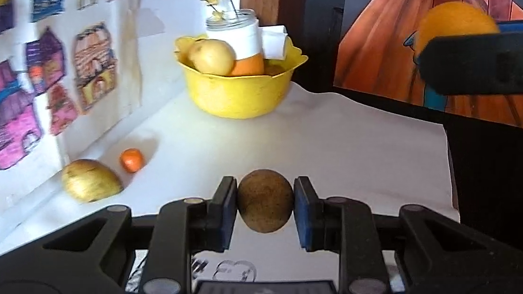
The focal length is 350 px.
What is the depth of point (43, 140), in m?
0.338
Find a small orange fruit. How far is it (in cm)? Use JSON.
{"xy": [132, 160], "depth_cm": 42.5}
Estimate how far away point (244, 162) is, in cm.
47.3
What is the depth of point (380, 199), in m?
0.420
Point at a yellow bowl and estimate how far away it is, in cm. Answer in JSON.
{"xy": [238, 95], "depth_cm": 51.1}
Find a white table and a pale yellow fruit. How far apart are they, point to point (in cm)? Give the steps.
White table: at (356, 133), depth ≈ 55.3 cm
Pale yellow fruit: at (212, 56), depth ≈ 47.2 cm
Difference in the image plane ≈ 24.7 cm
Depth difference = 55.3 - 47.2 = 8.1 cm
Total distance = √(difference in the image plane² + depth difference²) = √(24.7² + 8.1²) = 26.0 cm
